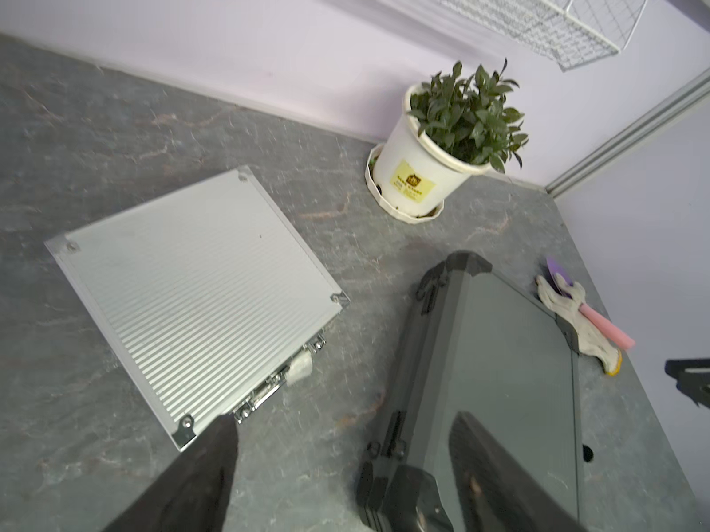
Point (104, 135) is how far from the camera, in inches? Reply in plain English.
Point (104, 135) sits 14.4 in from the camera.

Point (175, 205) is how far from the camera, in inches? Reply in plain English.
Point (175, 205) sits 11.9 in from the camera.

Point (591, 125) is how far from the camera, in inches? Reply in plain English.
Point (591, 125) sits 27.5 in from the camera.

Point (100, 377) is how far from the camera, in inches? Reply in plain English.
Point (100, 377) sits 10.5 in from the camera.

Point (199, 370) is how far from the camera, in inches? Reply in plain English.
Point (199, 370) sits 10.0 in from the camera.

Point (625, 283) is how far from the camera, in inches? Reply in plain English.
Point (625, 283) sits 27.8 in from the camera.

